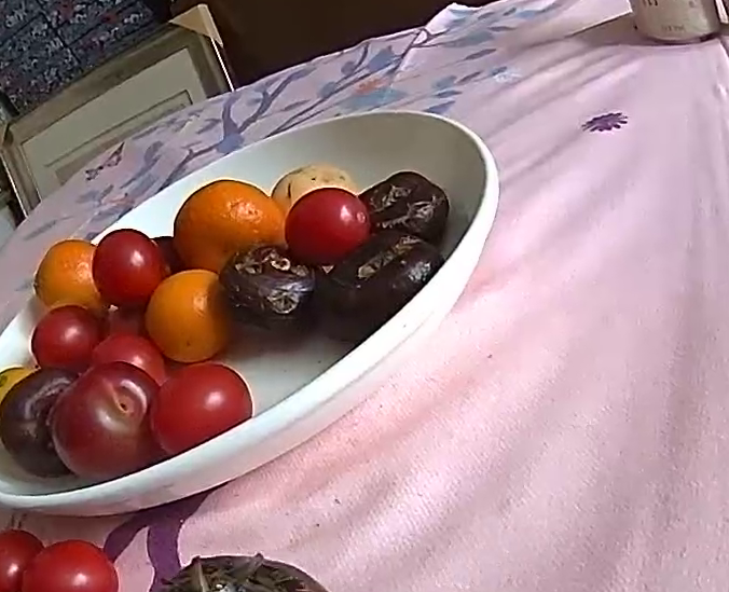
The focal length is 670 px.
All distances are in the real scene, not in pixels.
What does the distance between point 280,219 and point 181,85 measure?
116.8cm

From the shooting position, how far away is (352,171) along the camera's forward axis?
0.337 meters

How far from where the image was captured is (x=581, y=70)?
40.4 centimetres

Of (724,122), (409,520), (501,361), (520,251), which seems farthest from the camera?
(724,122)

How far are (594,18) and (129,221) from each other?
395mm

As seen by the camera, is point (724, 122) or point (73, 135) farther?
point (73, 135)

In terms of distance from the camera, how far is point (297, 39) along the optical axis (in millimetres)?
1267

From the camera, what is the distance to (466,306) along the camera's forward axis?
238mm

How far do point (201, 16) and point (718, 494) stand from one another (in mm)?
1324

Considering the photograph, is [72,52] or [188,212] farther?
[72,52]

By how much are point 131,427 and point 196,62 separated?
1226mm

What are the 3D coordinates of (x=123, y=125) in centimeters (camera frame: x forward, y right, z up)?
(137.8, -50.7, 39.9)

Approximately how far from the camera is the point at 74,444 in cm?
19.7

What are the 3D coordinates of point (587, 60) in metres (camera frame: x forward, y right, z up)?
(0.421, 0.155, 0.167)

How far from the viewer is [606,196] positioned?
26.7 centimetres

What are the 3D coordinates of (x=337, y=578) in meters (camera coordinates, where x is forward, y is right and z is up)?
(0.160, -0.006, -0.072)

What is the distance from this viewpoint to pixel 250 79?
1321mm

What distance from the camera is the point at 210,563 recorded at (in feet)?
0.375

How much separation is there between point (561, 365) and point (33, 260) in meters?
0.479

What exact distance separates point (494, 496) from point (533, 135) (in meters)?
0.234

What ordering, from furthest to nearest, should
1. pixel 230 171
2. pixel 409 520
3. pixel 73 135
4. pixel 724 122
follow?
pixel 73 135, pixel 230 171, pixel 724 122, pixel 409 520

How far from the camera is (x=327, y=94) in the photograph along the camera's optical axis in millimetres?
564

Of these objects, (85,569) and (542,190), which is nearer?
(85,569)
